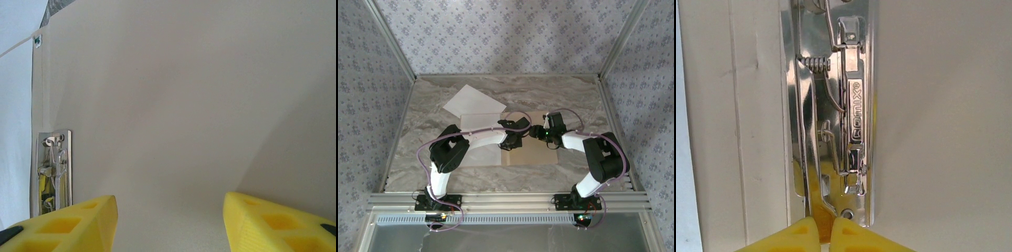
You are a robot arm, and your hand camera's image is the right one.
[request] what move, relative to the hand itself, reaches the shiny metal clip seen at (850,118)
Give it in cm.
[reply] Right by 0.9 centimeters, then up by 4.2 centimeters, then forward by 1.5 centimeters.
